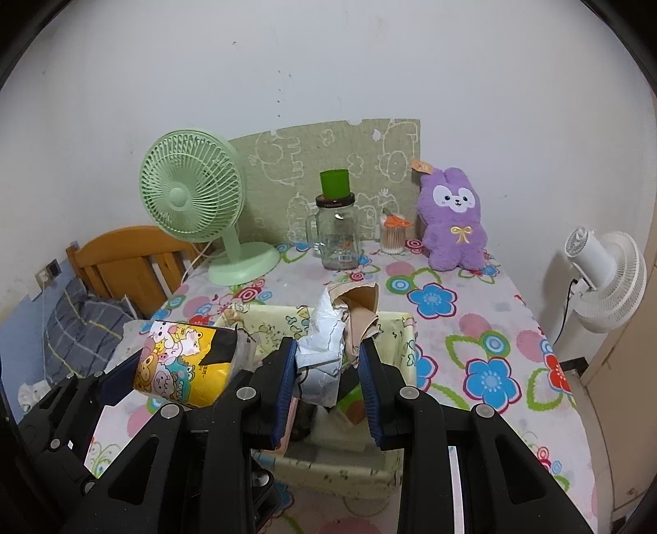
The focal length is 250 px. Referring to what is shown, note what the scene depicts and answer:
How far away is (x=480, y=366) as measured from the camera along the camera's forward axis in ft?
0.847

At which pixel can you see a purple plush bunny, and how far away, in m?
(452, 222), 0.414 m

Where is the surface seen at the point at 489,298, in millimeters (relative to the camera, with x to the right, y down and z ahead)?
(271, 28, 358)

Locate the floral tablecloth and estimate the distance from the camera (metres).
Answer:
[485,329], 0.306 metres

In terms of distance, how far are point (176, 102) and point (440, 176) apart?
65.7cm

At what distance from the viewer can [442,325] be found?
0.327 meters

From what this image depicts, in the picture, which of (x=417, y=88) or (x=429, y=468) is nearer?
(x=429, y=468)

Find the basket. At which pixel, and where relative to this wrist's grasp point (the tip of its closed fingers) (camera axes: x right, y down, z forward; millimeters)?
(405, 345), offset (63, 16, 67)

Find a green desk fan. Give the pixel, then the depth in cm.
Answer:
(193, 206), 35.4 cm

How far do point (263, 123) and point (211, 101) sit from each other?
0.155 meters

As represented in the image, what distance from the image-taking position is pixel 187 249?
628mm

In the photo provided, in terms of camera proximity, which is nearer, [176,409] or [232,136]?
[176,409]

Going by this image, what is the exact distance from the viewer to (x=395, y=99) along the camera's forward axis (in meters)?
0.406

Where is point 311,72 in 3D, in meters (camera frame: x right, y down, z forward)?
(-0.032, -0.433, 0.393)

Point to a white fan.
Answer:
(604,279)

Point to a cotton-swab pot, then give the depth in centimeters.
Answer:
[392,236], 49.6 centimeters

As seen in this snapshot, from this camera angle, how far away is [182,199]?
34.4 centimetres

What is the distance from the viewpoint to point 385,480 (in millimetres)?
108

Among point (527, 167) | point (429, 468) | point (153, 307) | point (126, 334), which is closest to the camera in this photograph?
point (429, 468)

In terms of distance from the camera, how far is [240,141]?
49.5 centimetres

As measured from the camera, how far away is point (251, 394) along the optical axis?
0.074 m

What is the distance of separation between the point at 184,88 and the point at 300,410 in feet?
2.314

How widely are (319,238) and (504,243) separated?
1.582ft
